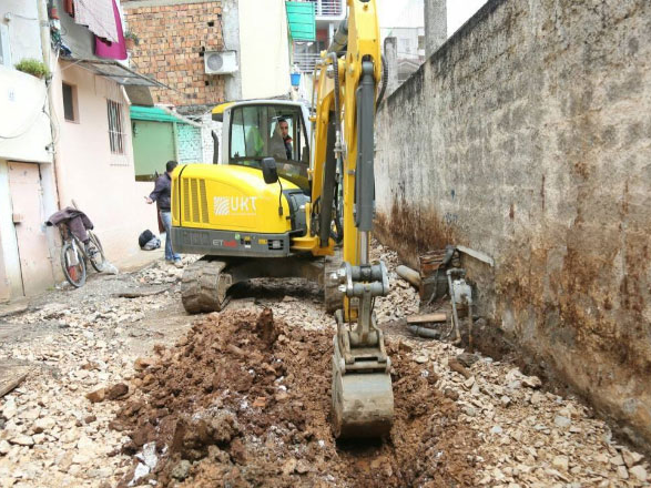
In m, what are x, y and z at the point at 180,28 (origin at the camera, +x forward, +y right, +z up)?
(18.77, -5.11, 7.58)

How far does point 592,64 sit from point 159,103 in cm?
1779

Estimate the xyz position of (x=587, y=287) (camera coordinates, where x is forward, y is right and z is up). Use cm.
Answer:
(340, 162, -27)

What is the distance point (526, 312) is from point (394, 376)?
114 cm

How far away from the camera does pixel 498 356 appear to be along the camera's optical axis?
14.6 ft

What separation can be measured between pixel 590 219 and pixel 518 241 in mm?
972

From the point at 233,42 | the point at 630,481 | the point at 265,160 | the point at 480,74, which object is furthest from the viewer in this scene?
the point at 233,42

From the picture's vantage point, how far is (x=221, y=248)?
633 cm

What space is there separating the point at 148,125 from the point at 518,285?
52.9 ft

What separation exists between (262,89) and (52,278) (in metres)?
12.9

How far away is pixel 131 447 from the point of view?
3.25 meters

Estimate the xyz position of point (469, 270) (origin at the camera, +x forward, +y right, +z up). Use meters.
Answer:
(5.36, 1.41, -0.26)

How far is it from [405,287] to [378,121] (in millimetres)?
4749

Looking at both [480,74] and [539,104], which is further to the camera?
[480,74]

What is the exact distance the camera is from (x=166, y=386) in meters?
3.94

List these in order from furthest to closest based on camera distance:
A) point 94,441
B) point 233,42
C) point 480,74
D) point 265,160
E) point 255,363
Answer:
point 233,42
point 265,160
point 480,74
point 255,363
point 94,441

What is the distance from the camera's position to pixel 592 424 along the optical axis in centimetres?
325

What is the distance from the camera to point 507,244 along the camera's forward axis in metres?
4.50

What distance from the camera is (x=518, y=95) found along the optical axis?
425 centimetres

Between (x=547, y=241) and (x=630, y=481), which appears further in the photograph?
(x=547, y=241)

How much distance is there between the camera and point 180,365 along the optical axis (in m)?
4.30

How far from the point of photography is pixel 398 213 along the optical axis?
8.73 meters
